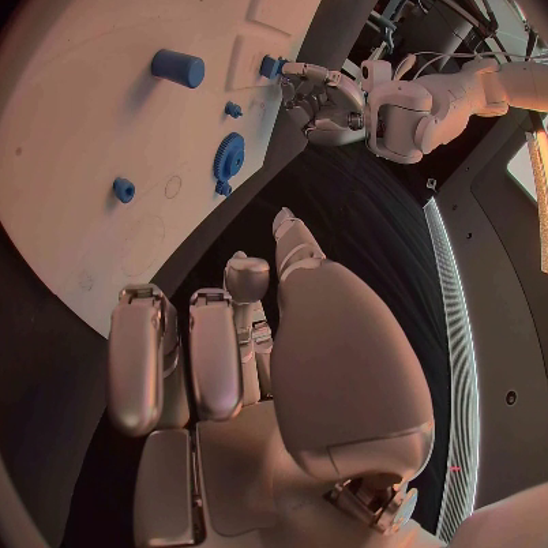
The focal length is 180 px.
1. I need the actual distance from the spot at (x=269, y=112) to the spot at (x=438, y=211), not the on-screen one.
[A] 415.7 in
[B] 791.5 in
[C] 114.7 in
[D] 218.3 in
[C]
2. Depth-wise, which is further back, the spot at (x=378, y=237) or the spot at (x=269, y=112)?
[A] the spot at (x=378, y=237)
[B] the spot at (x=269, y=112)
[A]
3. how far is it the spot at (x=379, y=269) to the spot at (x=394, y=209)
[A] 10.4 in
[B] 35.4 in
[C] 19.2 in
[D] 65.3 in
[B]
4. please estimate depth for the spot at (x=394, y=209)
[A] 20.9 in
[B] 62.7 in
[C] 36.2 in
[B]
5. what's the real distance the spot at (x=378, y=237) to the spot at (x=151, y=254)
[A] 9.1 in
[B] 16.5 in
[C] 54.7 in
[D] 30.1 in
[C]
